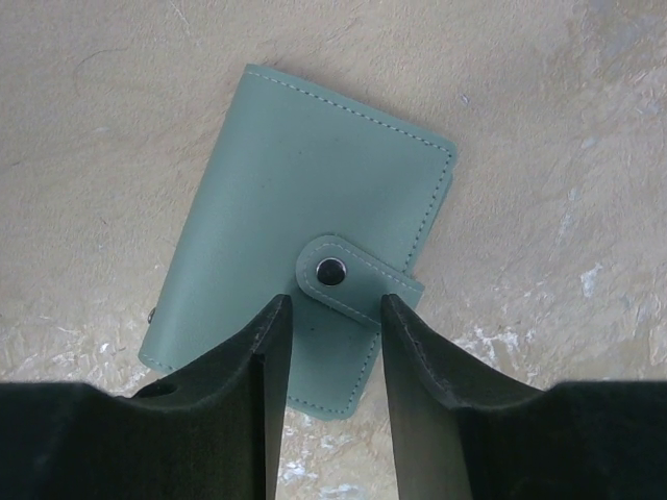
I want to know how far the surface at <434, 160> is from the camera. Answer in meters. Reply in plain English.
Looking through the camera, the surface at <434, 160> is about 0.151 metres away.
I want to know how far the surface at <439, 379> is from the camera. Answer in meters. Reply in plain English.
Looking through the camera, the surface at <439, 379> is about 0.078 metres away.
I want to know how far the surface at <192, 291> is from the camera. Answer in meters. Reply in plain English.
Looking through the camera, the surface at <192, 291> is about 0.150 metres away.
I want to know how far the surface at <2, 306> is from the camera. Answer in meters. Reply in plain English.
Looking through the camera, the surface at <2, 306> is about 0.159 metres away.
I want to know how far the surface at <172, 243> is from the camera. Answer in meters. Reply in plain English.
Looking through the camera, the surface at <172, 243> is about 0.160 metres away.
